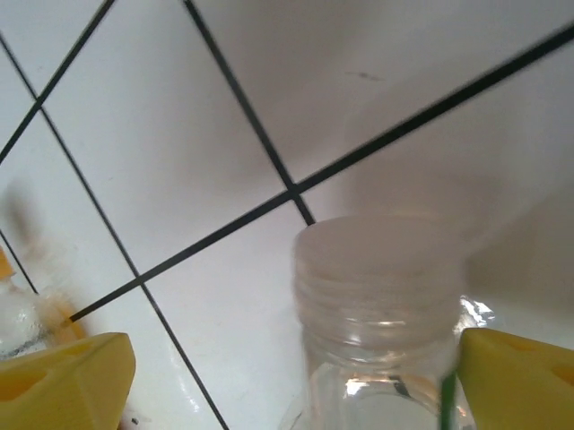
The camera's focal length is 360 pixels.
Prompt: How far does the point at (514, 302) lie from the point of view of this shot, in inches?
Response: Approximately 4.0 inches.

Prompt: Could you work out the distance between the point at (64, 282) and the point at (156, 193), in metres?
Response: Around 0.104 metres.

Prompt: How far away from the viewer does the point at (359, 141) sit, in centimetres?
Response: Roughly 10.9 centimetres from the viewpoint.

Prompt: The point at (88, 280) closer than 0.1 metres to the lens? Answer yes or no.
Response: No.

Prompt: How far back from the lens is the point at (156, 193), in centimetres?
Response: Roughly 15.3 centimetres.

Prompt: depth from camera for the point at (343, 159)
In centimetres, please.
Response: About 11.3 centimetres from the camera.

